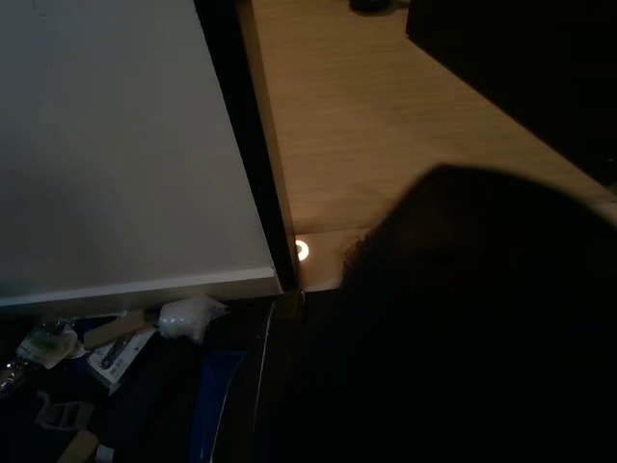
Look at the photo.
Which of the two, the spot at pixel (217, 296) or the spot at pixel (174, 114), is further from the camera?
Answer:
The spot at pixel (217, 296).
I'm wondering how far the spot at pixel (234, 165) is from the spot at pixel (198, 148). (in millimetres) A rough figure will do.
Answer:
~47 mm.
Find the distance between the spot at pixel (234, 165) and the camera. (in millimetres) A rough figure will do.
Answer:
~462 mm.
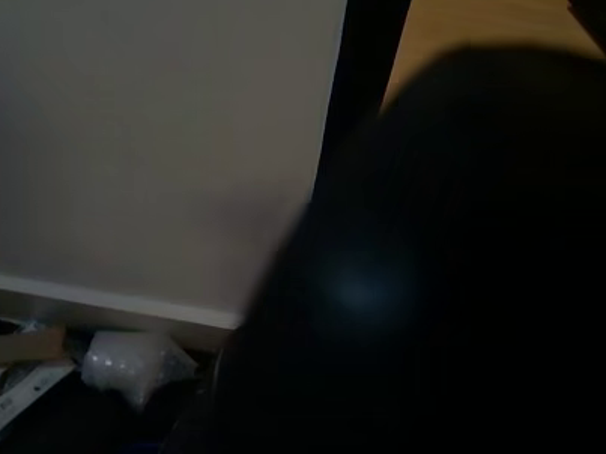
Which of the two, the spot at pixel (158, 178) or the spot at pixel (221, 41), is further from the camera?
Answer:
The spot at pixel (158, 178).
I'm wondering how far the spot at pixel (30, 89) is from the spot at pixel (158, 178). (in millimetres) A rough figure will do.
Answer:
~109 mm.
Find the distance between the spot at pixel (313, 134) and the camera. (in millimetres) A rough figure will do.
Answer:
~398 mm.
